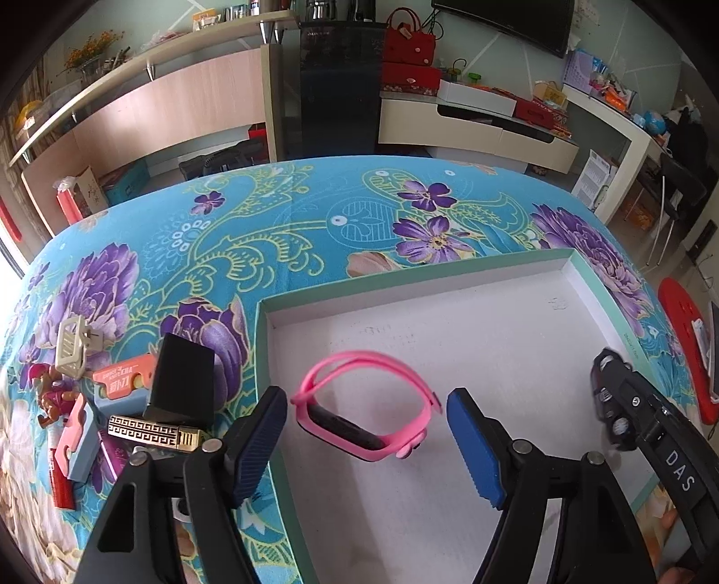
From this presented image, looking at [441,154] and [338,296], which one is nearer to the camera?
[338,296]

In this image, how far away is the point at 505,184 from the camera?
1.034 ft

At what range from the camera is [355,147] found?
105.5 cm

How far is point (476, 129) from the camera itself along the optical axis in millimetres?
1039

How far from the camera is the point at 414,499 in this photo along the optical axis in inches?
5.02

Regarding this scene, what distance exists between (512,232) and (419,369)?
19.9cm

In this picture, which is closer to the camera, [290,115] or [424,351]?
[424,351]

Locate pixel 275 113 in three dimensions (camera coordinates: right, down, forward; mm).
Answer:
(-303, -688, 710)

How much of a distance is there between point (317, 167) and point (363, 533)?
355 mm

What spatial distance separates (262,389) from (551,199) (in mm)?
439

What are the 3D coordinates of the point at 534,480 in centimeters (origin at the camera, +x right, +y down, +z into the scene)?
(4.7, 4.5, 5.5)

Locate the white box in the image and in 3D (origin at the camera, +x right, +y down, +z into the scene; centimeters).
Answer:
(494, 323), at (9.8, 0.5, 19.4)

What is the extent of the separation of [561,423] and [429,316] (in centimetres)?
12.8

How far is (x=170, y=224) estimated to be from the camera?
24.0cm

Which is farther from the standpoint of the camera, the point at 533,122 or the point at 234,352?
the point at 533,122

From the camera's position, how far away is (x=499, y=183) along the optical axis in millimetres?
313

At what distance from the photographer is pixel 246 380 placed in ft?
0.543

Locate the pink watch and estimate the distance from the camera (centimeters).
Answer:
[364, 406], 15.8 centimeters

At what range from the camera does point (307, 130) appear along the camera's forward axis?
0.954m
